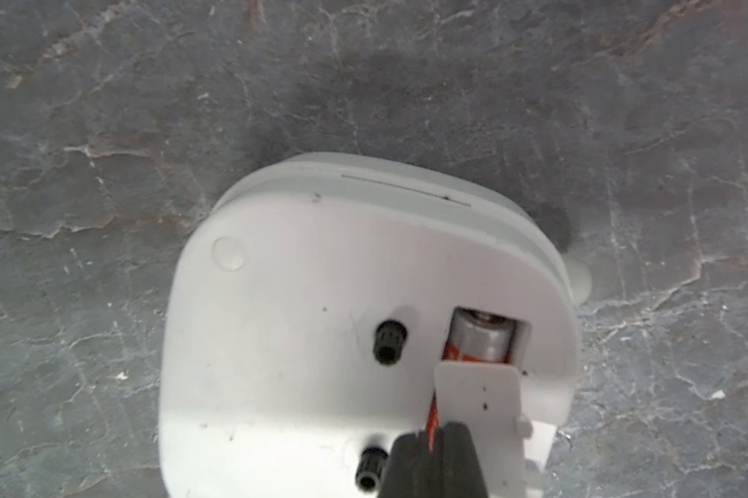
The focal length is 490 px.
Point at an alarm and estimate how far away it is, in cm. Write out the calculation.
Position in the image: (287, 376)
Edges: (165, 334), (570, 409)
Span in the image = sqrt((570 - 165)^2 + (409 - 334)^2) = 412 px
Physical span: about 8.7 cm
Distance from the camera = focal length * physical span / span in the image = 490 * 8.7 / 412 = 10.3 cm
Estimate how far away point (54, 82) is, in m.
0.129
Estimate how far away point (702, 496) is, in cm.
15.4
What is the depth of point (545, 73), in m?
0.125
